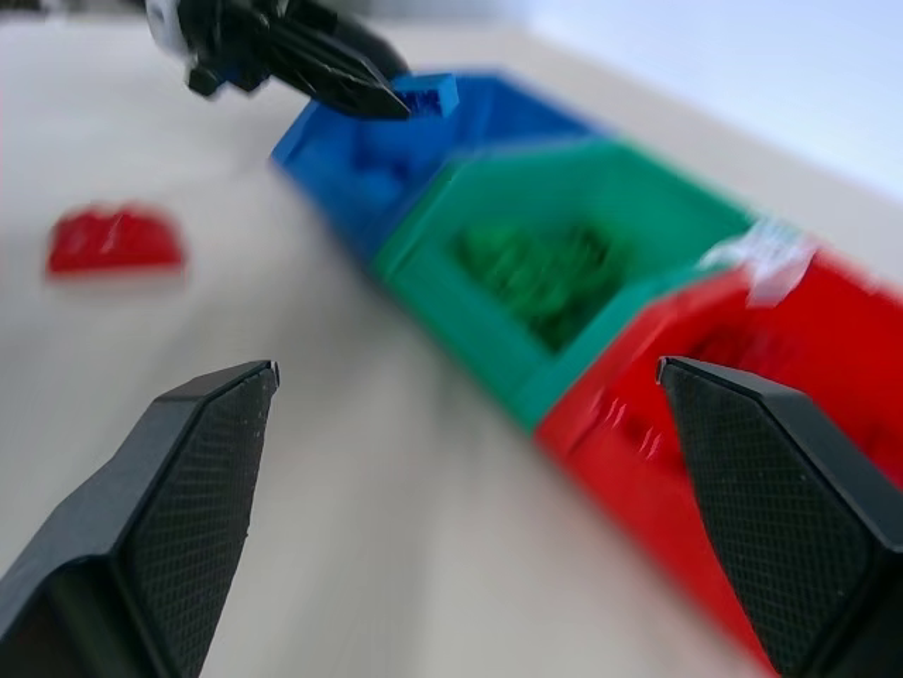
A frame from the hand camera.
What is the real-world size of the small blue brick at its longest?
26mm
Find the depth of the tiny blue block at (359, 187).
297mm
